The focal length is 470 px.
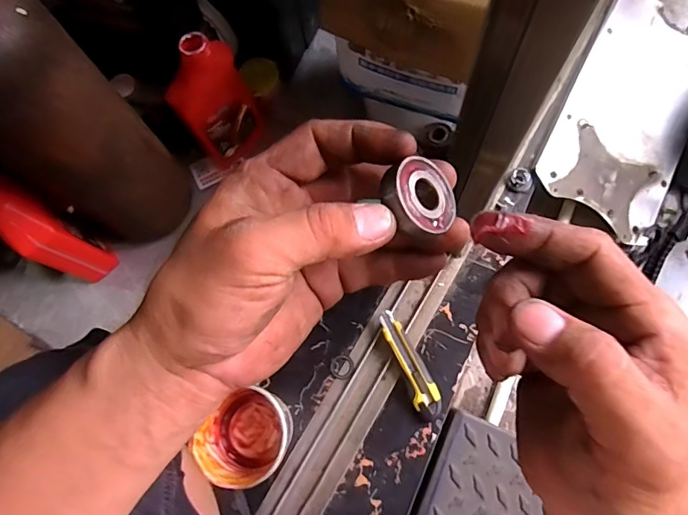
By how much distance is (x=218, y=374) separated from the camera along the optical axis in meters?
0.217

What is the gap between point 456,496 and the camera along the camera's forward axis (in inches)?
24.98

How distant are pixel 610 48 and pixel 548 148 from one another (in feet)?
0.742

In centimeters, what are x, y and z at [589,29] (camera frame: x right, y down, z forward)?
(42.2, -39.3, 80.2)

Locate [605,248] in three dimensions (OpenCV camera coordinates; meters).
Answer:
(0.111, -0.004, 0.197)

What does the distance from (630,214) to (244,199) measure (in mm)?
748

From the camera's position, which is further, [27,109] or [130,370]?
[27,109]

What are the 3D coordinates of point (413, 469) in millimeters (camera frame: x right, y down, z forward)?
(96, 293, 644)

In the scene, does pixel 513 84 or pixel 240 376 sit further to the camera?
pixel 513 84

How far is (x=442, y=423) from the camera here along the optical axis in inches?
25.83

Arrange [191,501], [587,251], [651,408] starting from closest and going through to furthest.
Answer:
[651,408] → [587,251] → [191,501]

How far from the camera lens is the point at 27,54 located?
1.334ft

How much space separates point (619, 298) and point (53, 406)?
0.838ft

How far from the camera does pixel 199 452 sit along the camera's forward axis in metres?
0.588

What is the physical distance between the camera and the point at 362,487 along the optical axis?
64.0 centimetres

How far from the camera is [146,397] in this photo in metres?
0.213

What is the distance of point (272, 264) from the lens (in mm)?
190

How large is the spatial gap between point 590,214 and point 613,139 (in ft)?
0.434

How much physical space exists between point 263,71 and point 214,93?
0.151 meters

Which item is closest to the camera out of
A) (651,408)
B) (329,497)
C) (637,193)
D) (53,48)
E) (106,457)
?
(651,408)

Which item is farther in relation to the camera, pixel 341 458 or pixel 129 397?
pixel 341 458

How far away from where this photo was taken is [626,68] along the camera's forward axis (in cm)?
80.2

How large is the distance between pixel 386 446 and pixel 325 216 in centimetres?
54.1
